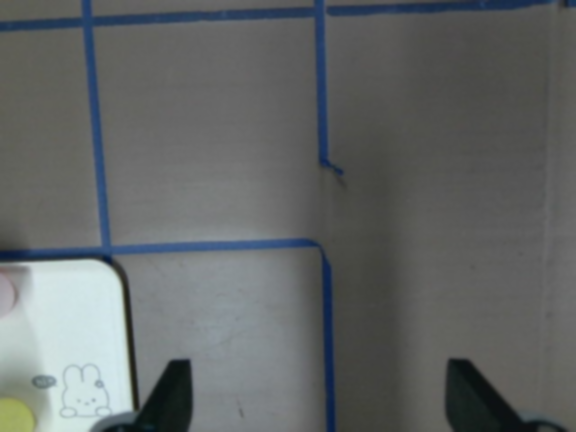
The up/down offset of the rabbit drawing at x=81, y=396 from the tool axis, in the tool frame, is seven inches down.
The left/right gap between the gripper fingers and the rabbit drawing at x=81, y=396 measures ten inches left.
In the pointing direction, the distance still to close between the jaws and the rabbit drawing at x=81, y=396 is twelve inches.
